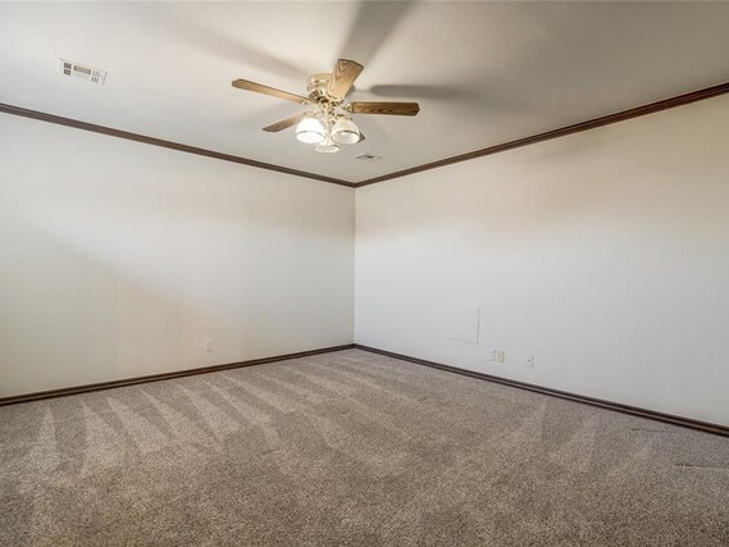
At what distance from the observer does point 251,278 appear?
4.85m

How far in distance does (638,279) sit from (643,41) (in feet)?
6.00

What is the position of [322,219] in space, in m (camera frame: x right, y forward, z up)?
(-0.61, 5.56, 0.79)

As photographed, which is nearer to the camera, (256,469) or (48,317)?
(256,469)

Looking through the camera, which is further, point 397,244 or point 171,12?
point 397,244

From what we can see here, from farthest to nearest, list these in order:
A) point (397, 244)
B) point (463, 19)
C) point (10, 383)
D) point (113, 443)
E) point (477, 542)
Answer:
1. point (397, 244)
2. point (10, 383)
3. point (113, 443)
4. point (463, 19)
5. point (477, 542)

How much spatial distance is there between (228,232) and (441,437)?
11.2 ft

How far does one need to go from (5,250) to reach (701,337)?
19.0 ft

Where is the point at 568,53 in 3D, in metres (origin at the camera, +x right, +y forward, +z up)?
(1.32, 2.37, 1.42)

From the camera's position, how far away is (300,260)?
5.31m

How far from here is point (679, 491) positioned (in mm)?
2010

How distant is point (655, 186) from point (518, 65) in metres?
1.61

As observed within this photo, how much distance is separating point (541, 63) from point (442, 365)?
3.35 m

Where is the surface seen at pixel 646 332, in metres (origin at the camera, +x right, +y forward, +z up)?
(2.37, 3.05, -0.50)

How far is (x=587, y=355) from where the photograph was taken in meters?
3.41

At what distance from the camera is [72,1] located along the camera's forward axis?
6.98 feet

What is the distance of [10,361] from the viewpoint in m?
3.45

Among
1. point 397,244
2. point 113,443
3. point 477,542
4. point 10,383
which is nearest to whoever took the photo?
point 477,542

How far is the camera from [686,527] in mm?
1735

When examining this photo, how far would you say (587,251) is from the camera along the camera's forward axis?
3418 mm

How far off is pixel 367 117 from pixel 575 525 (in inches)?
129

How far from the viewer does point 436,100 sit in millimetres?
3067

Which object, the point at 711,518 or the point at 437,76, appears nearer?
the point at 711,518
